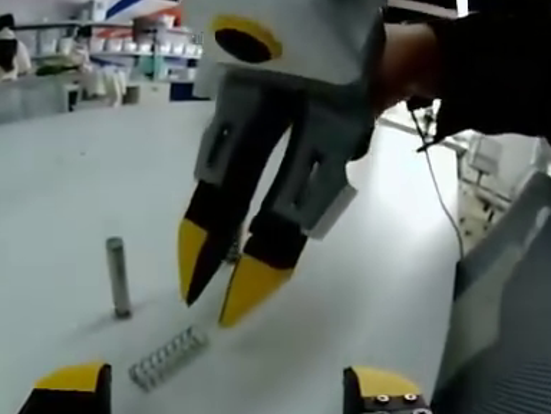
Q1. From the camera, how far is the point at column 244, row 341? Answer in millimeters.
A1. About 185 millimeters.

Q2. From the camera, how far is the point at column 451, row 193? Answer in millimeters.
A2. About 654 millimeters.

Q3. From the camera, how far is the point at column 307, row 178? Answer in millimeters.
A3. About 138 millimeters.

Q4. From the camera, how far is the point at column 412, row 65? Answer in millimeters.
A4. About 152 millimeters.

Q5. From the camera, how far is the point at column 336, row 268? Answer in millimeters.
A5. About 285 millimeters.

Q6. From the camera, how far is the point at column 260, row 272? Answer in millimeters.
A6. About 140 millimeters.

